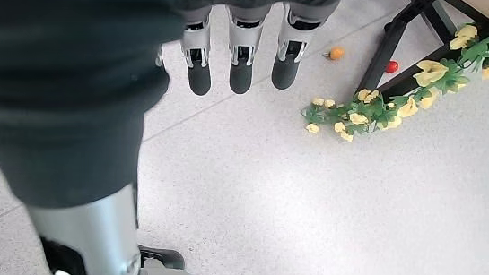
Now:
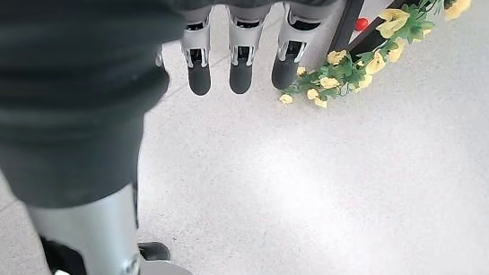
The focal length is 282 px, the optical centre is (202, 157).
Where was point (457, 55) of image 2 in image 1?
[481, 107]
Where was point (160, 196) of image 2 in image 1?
[181, 206]
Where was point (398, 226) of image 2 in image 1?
[410, 267]
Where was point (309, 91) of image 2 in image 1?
[337, 124]
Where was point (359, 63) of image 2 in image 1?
[390, 104]
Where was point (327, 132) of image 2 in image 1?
[349, 165]
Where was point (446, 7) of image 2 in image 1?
[484, 67]
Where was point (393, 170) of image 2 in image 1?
[410, 211]
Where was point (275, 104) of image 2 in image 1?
[302, 132]
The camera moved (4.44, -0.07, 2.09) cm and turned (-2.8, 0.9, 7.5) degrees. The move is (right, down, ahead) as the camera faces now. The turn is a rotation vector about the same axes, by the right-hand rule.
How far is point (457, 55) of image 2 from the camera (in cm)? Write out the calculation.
Match in image 1: (481, 107)
Lens distortion: small
Corrected for the turn = (481, 107) rotated by (2.8, -0.9, -7.5) degrees = (466, 58)
Parallax in x = 466 − 457 = 9 px, too small to triangulate
Depth ≈ 73.8 cm
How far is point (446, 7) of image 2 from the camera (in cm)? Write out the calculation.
Match in image 1: (484, 67)
Lens distortion: small
Corrected for the turn = (484, 67) rotated by (2.8, -0.9, -7.5) degrees = (466, 17)
Parallax in x = 466 − 446 = 20 px
Pixels from centre = 466 − 202 = 264 px
Depth = (focal length × move right − pixels from centre × move ahead) / parallax = (282 × 4.44 − 264 × 2.09) / 20 = (1252.08 − 551.76) / 20 = 700.32 / 20 = 35.0 cm
